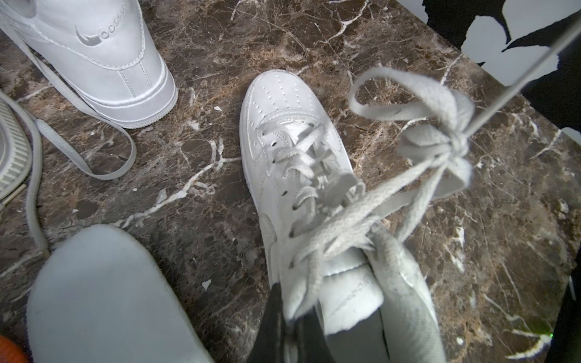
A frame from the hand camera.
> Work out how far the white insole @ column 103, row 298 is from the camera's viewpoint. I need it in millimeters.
145 mm
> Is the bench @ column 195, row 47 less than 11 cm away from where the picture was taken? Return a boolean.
False
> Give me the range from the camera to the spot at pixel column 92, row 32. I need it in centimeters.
12.6 cm
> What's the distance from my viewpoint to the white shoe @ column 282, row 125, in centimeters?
14.7 cm
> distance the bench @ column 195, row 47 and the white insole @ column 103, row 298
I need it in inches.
10.0 in
